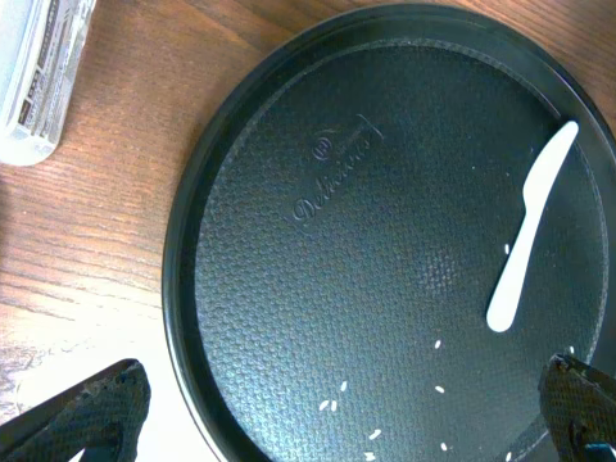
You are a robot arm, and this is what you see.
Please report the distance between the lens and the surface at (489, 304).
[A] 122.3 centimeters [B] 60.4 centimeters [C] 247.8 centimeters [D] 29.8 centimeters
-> D
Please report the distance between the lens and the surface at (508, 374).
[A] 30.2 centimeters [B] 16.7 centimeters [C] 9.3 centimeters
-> A
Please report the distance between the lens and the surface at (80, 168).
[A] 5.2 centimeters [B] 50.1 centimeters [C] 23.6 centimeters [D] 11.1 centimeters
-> C
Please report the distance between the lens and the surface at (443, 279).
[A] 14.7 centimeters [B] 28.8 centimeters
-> B
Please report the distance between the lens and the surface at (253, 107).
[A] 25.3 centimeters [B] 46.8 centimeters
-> A
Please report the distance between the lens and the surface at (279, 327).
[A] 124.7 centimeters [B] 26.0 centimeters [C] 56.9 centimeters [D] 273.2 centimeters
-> B
